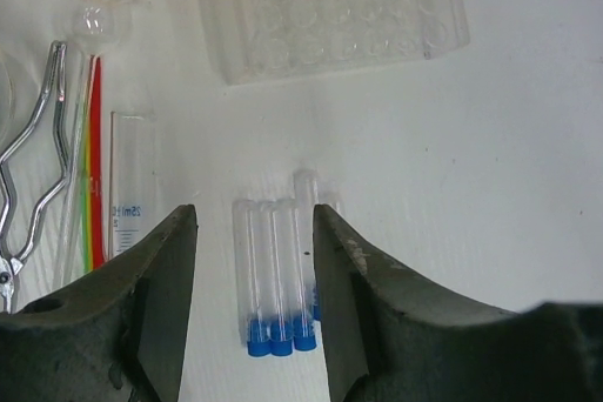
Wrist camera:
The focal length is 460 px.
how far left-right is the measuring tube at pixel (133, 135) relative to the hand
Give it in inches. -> left: 2.5 in
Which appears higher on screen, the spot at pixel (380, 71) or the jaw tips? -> the spot at pixel (380, 71)
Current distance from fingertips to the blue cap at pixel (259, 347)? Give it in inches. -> 5.1 in
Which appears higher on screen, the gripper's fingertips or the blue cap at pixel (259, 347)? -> the gripper's fingertips
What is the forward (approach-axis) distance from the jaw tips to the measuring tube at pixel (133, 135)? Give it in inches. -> 3.3 in
